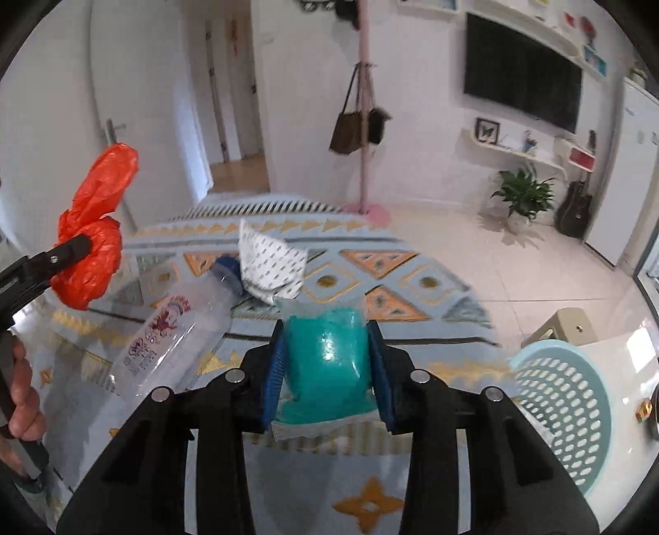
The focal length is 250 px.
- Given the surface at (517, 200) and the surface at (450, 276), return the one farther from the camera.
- The surface at (517, 200)
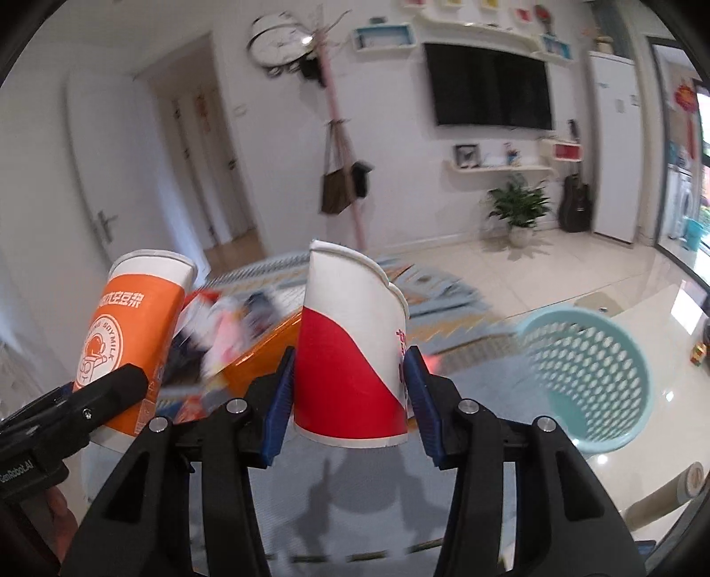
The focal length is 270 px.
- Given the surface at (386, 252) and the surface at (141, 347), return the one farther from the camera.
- The surface at (386, 252)
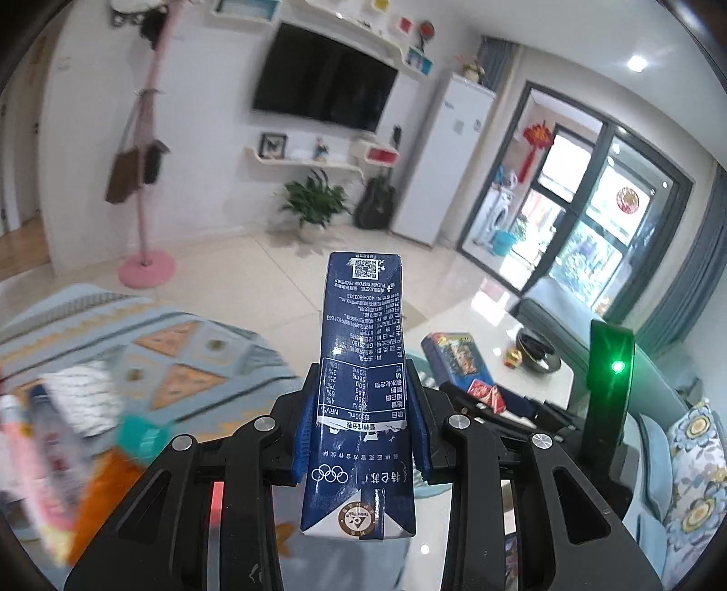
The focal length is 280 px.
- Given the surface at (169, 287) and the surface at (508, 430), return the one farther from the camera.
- The surface at (169, 287)
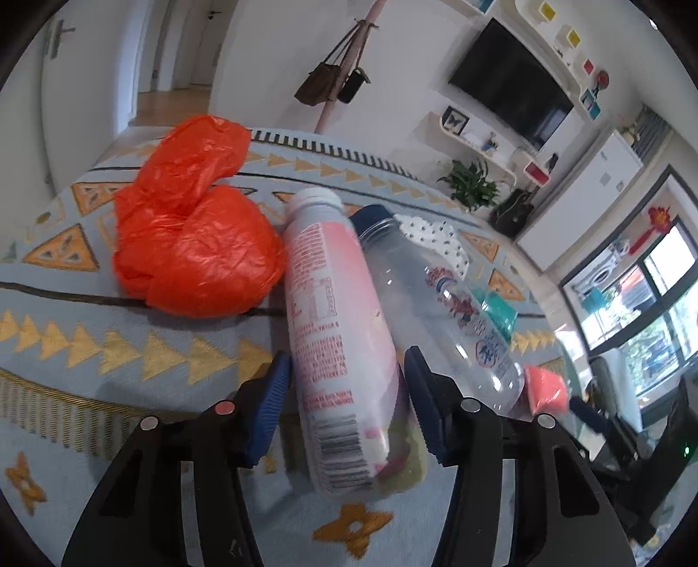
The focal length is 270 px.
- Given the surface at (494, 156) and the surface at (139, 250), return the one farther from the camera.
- The surface at (494, 156)
